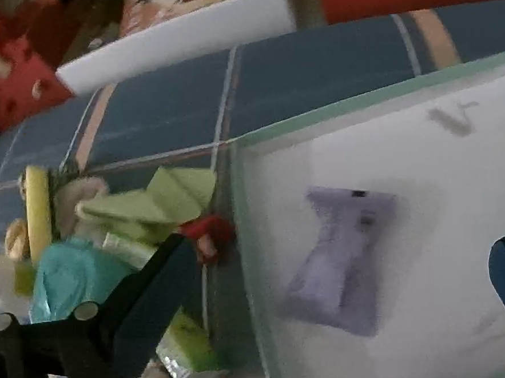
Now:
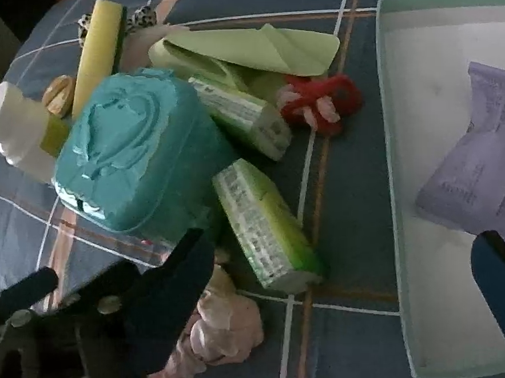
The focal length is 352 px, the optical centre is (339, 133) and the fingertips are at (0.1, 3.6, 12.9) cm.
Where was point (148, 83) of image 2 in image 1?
[75, 253]
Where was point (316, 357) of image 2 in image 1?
out of view
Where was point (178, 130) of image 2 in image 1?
[101, 289]
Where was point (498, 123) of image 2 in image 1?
[327, 244]
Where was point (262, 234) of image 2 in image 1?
[170, 350]
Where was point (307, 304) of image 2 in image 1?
out of view
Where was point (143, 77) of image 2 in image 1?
[71, 247]
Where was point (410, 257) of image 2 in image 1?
[281, 351]
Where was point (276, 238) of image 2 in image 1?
[178, 352]
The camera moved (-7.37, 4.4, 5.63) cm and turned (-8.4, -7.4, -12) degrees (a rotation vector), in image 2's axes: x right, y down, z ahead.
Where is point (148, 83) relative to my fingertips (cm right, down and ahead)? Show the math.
Same point in image 1: (75, 253)
Lens distortion: too large to triangulate
Depth by eye ≈ 16.0 cm
Right of the camera ≈ -9.7 cm
Down from the camera ≈ -2.6 cm
From the fingertips = (right, down, depth) − fingertips = (-9.7, -2.6, 16.0) − (0.1, 3.6, 12.9) = (-9.8, -6.2, 3.1) cm
Between the fingers? no
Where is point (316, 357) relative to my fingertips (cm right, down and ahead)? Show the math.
Same point in image 1: out of view, so can't triangulate
Depth by eye ≈ 15.8 cm
Right of the camera ≈ -1.2 cm
Down from the camera ≈ 11.8 cm
From the fingertips = (right, down, depth) − fingertips = (-1.2, 11.8, 15.8) − (0.1, 3.6, 12.9) = (-1.3, 8.2, 2.9) cm
Between the fingers? no
